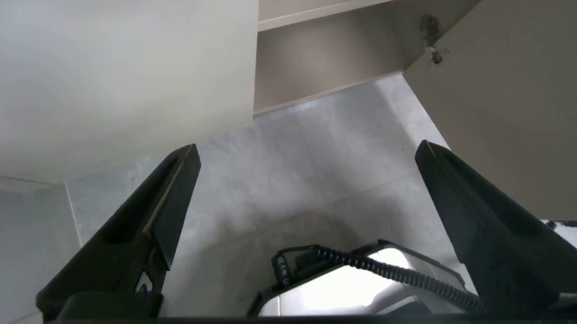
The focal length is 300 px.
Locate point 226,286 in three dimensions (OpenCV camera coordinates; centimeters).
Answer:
(-13.5, 27.4, 66.5)

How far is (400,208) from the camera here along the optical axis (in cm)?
74.9

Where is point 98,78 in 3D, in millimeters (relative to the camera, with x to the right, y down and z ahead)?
(-186, -86, 290)

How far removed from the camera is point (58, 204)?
60.1 centimetres

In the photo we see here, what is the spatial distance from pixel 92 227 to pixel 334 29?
681 millimetres

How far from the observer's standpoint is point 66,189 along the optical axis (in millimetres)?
638

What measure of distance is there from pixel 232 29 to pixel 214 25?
0.070ft

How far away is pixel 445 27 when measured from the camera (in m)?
0.519

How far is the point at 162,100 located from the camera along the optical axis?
38.0cm

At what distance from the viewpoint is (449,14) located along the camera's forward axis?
0.504 metres

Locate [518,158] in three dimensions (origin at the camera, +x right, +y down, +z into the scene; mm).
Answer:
(400, -12, 499)

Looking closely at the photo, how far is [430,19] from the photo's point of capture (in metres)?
0.544

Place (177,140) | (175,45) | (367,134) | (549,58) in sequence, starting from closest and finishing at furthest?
(175,45)
(549,58)
(177,140)
(367,134)

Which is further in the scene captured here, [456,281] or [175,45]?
[456,281]

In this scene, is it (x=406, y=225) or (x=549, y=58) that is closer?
(x=549, y=58)

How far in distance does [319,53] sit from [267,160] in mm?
271

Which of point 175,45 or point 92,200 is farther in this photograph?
point 92,200

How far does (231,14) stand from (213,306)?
0.606 meters

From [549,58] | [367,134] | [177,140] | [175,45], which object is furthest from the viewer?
[367,134]

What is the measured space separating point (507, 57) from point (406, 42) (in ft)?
0.731

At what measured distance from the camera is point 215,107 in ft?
1.533

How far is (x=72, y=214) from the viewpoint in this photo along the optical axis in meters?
0.633

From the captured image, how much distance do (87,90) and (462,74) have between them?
573 millimetres
